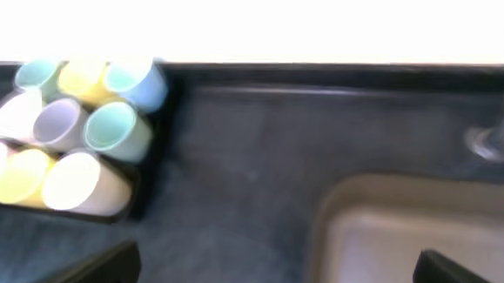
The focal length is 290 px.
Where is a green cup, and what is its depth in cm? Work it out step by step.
Pixel: (117, 131)
Edge pixels: (109, 155), (129, 106)
Size in pixels = √((129 − 109)² + (155 − 106)²) = 53 px
Real size ≈ 7.5 cm
Depth = focal length × real size / size in pixels = 290 × 7.5 / 53 = 41.0 cm
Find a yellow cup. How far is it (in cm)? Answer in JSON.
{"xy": [30, 164], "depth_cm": 40.0}
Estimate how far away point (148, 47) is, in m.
0.465
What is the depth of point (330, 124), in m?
0.442
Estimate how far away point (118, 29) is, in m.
0.438
